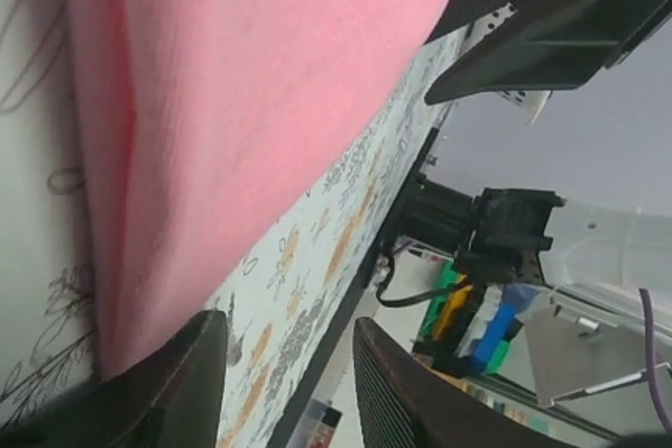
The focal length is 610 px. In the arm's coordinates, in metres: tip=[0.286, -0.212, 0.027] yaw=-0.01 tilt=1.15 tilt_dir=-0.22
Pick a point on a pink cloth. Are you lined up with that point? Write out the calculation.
Pink cloth: pixel (254, 7)
Going straight down, the gripper lands at: (216, 295)
Offset right in the image ≈ 0.006 m
Offset up in the image ≈ 0.087 m
Image right, in the arm's axes = (cos(yaw), sin(yaw)) = (cos(-0.01), sin(-0.01)) = (1.000, -0.010)
Image up, in the arm's axes = (-sin(yaw), cos(yaw)) = (0.010, 1.000)
Move = offset right × image right + offset up × image up = 0.006 × (1.000, -0.010) + 0.087 × (0.010, 1.000) = (0.007, 0.087) m
Goal = tip + move = (0.286, -0.212) + (0.007, 0.087) = (0.293, -0.125) m
Length of the move = √(0.007² + 0.087²) = 0.087 m
Lined up (within 0.02 m)? 0.087 ≥ 0.02, so no
